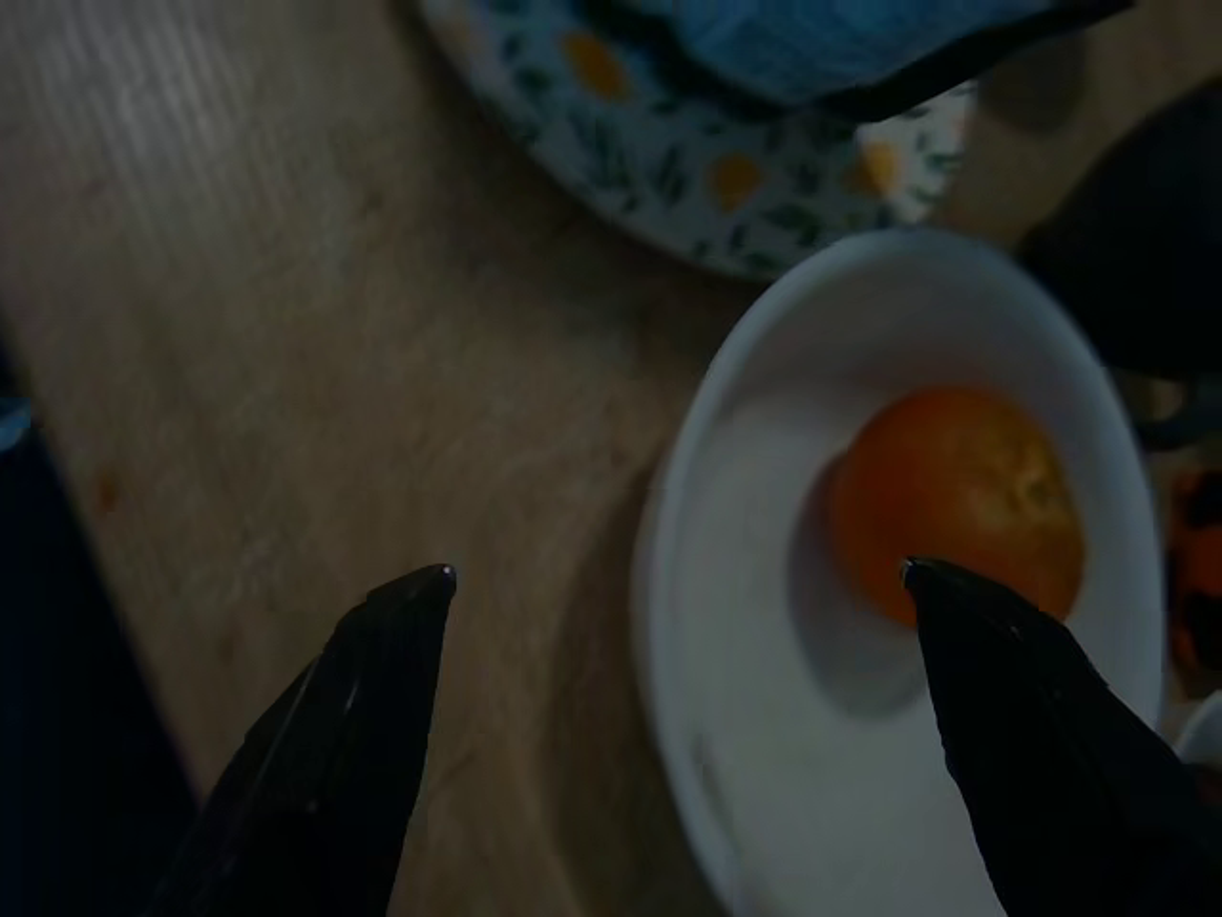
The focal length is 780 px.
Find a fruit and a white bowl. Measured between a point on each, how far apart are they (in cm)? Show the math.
Fruit: pixel (951, 476), depth ≈ 19.5 cm
White bowl: pixel (787, 698), depth ≈ 21.3 cm
Gap across the image ≈ 7.2 cm
Depth gap = 21.3 - 19.5 = 1.8 cm
Distance = √(gap across the image² + depth gap²) = √(7.2² + 1.8²) = 7.4 cm
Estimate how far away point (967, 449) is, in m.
0.197
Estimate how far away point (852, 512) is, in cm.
20.3
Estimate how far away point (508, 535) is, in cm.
19.3
